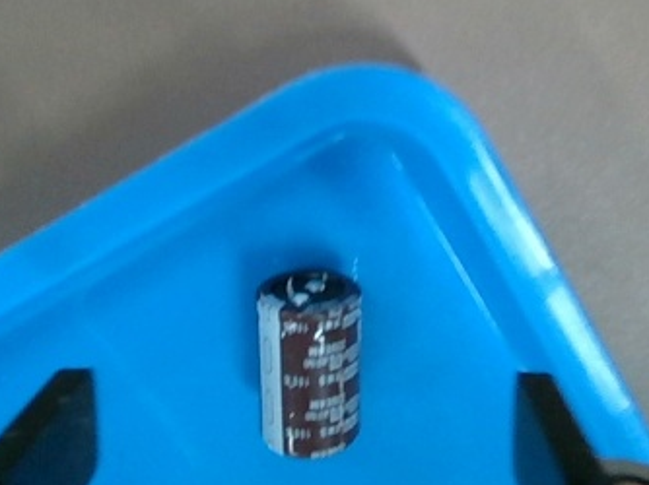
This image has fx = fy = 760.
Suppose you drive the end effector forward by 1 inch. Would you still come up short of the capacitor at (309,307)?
Yes
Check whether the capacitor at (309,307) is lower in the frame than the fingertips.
No
